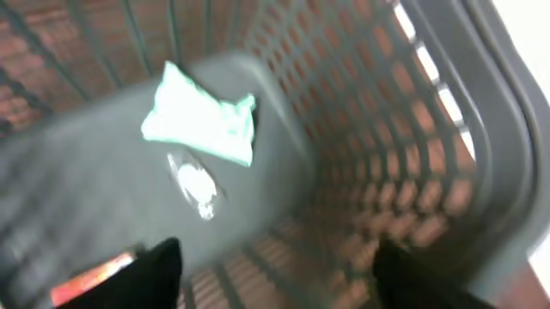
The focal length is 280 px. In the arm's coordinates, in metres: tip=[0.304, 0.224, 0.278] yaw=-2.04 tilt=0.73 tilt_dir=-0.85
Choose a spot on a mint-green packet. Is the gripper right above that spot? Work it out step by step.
Mint-green packet: at (202, 120)
Going straight down, the gripper lands at: (207, 225)
Error right in the picture ≈ -0.013 m
Error up in the picture ≈ 0.128 m
Picture right, in the arm's axes = (cos(yaw), sin(yaw)) = (cos(-2.04), sin(-2.04)) = (-0.452, -0.892)
Picture up, in the arm's axes = (-sin(yaw), cos(yaw)) = (0.892, -0.452)
Move = error right * picture right + error up * picture up = -0.013 * (-0.452, -0.892) + 0.128 * (0.892, -0.452) = (0.120, -0.046) m
Target = tip + move = (0.304, 0.224) + (0.120, -0.046) = (0.424, 0.178) m
Length of the move = sqrt(0.120^2 + (-0.046)^2) = 0.129 m
Lined up (within 0.02 m)? 0.129 >= 0.02, so no
